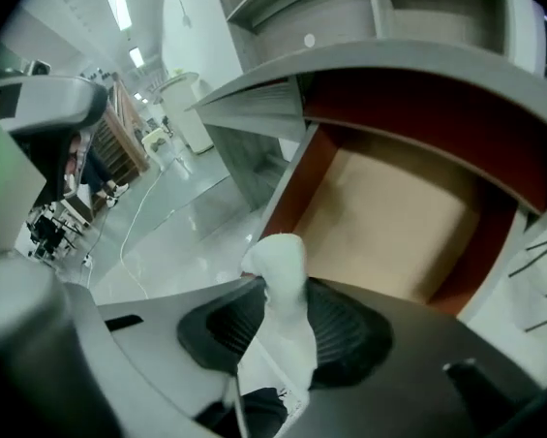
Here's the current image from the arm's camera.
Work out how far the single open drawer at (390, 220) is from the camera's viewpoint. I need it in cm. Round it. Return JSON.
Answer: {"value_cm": 12}
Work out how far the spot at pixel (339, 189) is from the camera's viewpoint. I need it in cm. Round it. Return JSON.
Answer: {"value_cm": 16}
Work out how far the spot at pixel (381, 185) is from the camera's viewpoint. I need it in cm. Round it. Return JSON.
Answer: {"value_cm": 13}
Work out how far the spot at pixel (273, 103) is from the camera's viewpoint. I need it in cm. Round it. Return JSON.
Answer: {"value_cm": 14}
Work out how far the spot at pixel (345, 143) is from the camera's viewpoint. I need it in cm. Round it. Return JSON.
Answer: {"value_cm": 15}
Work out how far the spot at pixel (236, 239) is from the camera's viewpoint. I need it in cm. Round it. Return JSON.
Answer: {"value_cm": 86}
